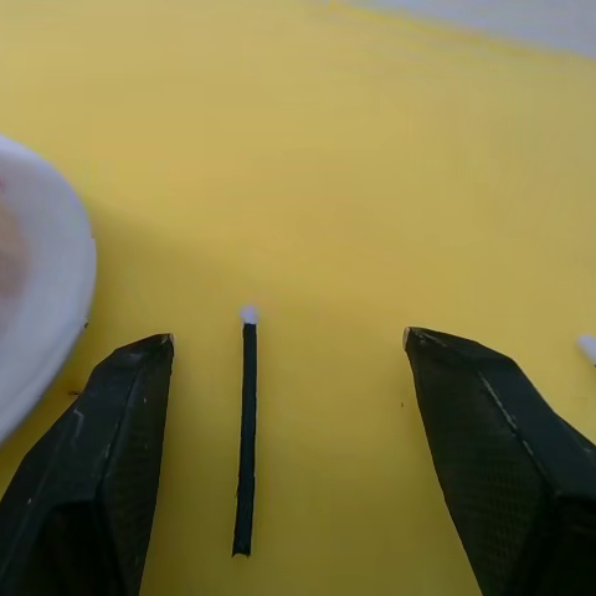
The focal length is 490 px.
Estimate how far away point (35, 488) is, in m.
0.061
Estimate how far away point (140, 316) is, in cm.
11.1
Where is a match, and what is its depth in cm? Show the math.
Pixel: (246, 428)
Edge pixels: (242, 554), (253, 306)
Apparent span = sqrt((253 - 242)^2 + (554 - 306)^2) = 248 px
Actual span ≈ 5.2 cm
Distance = focal length * actual span / apparent span = 490 * 5.2 / 248 = 10.3 cm
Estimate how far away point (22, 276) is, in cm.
10.2
